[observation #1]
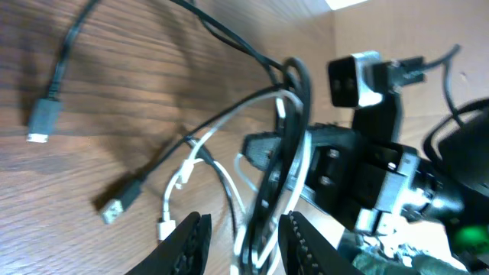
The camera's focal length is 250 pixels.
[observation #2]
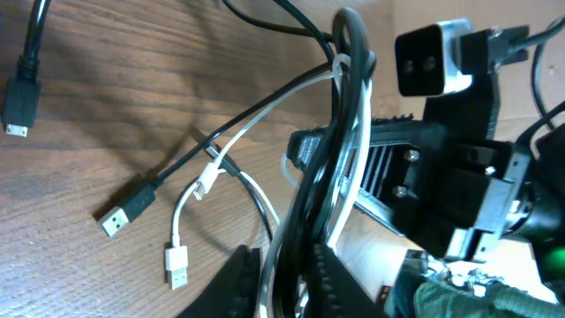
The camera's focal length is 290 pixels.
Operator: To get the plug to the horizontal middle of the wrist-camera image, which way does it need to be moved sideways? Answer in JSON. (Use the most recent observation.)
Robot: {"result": "right"}
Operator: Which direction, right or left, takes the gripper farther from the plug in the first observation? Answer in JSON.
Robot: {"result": "right"}
